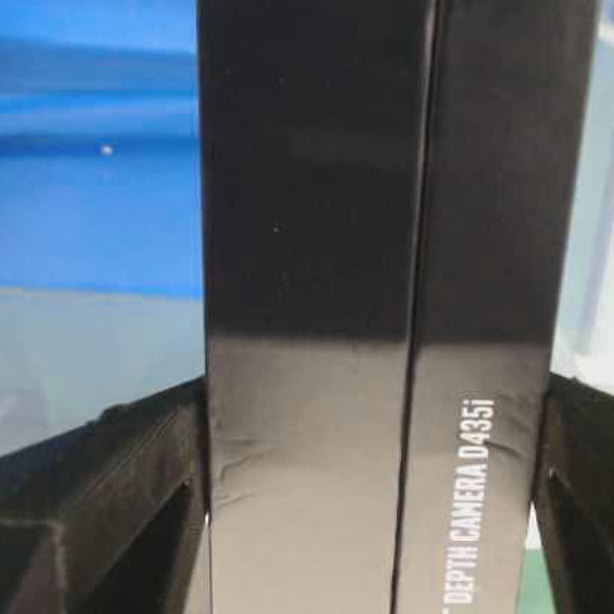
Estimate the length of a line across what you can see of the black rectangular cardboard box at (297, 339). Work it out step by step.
Physical span ≈ 2.9 cm
Endpoints: (207, 339), (408, 339)
Apparent span = 408 - 207 = 201 px
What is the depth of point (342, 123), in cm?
12.7
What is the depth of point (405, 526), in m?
0.155
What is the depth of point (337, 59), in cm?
12.3
